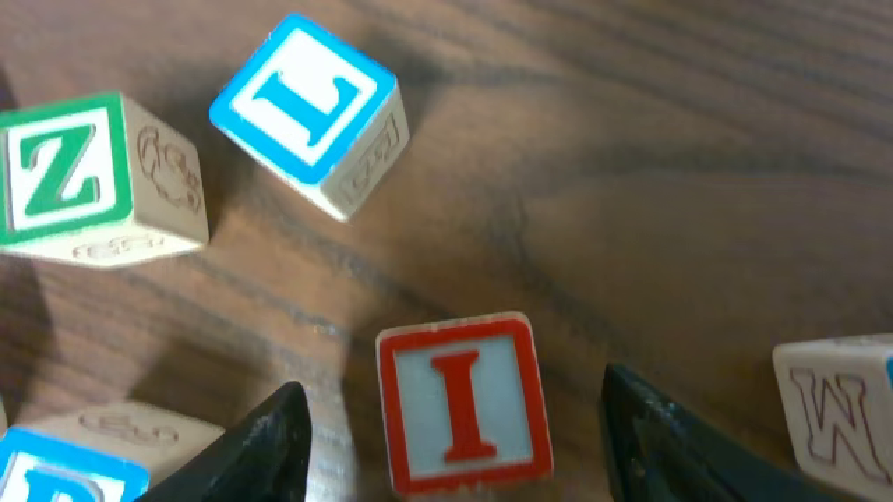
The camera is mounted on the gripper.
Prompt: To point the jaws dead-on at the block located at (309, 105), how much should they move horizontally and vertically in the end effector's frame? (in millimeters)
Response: It's 28 millimeters left and 59 millimeters up.

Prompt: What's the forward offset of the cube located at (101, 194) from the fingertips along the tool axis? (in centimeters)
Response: Estimated 1.6 centimeters.

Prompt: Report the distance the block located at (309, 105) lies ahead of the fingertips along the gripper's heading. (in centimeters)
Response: It's 2.7 centimeters.

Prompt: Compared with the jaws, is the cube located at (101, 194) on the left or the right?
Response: That's left.

